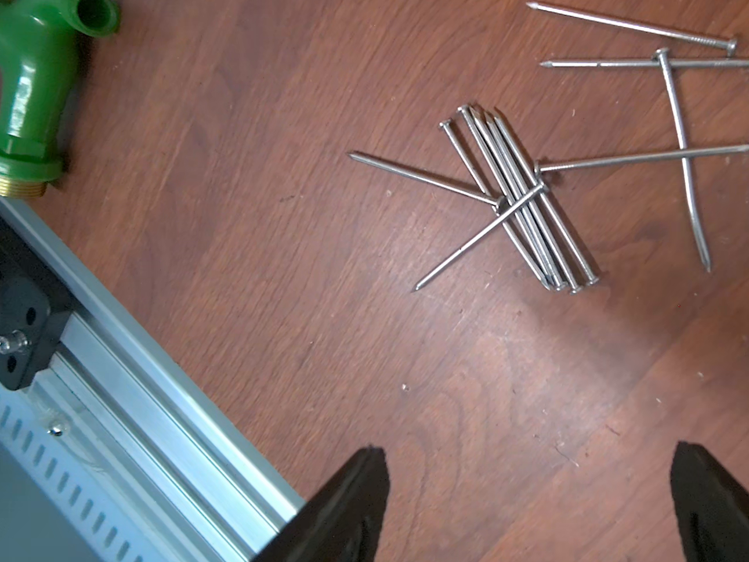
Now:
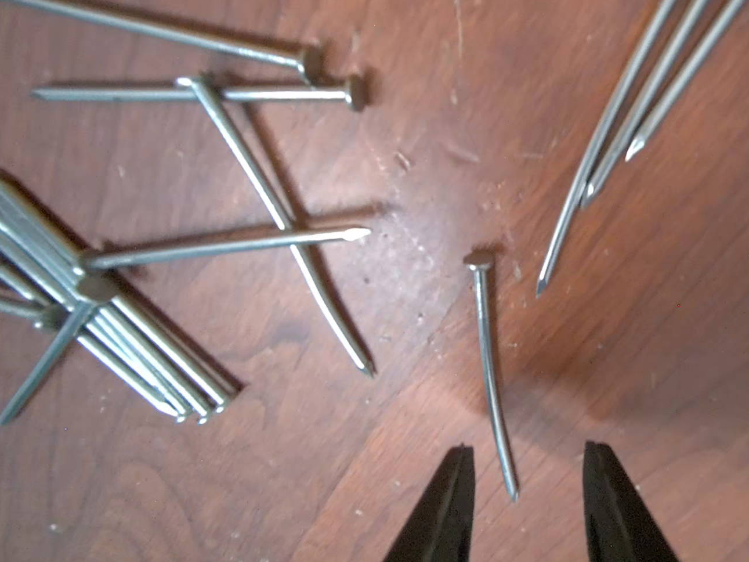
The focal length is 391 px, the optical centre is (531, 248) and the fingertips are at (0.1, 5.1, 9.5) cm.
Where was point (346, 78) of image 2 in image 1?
out of view
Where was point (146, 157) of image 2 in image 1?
[593, 104]
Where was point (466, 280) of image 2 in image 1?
out of view
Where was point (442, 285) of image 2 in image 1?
out of view
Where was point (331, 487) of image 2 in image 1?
[642, 373]
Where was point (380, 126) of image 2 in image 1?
out of view
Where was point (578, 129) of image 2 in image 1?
out of view
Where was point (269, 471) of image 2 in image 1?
[595, 351]
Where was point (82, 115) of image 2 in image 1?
[563, 78]
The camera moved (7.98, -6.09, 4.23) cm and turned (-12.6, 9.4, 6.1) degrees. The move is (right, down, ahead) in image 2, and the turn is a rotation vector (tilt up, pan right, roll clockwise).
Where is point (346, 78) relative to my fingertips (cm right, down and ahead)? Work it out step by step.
In image 1: out of view, so can't triangulate
Estimated depth: about 7.8 cm
Right of the camera: about -3.7 cm
Down from the camera: about -3.2 cm
Offset = (right, down, depth) - fingertips = (-3.7, -3.2, 7.8) - (0.1, 5.1, 9.5) = (-3.8, -8.3, -1.7) cm
Between the fingers? no
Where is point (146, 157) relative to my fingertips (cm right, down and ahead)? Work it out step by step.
In image 1: (593, 104)
Lens distortion: small
Without the rotation = (593, 104) rotated by (12.6, -9.4, -6.1) degrees = (509, -5)
Disparity in x = 509 - 146 = 363 px
Pixels from centre = 509 - 531 = -22 px
Depth = (focal length * move right - pixels from centre * move ahead) / disparity = (391 * 7.98 - (-22) * 4.23) / 363 = (3120.18 - (-93.06)) / 363 = 3213.24 / 363 = 8.9 cm
Right of the camera: about -8.8 cm
Down from the camera: about -1.9 cm
Offset = (right, down, depth) - fingertips = (-8.8, -1.9, 8.9) - (0.1, 5.1, 9.5) = (-8.9, -7.0, -0.6) cm
Between the fingers? no
